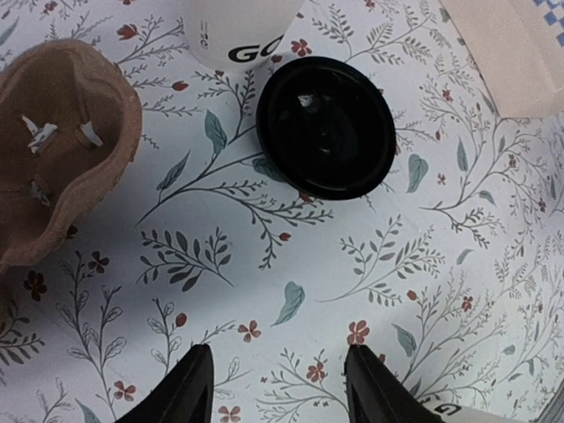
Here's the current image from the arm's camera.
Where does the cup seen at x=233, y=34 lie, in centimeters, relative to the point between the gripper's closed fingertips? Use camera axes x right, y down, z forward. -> -2.4, -14.3, 4.7
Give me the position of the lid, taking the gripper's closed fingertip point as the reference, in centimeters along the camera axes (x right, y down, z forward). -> 3.0, -10.2, 9.1
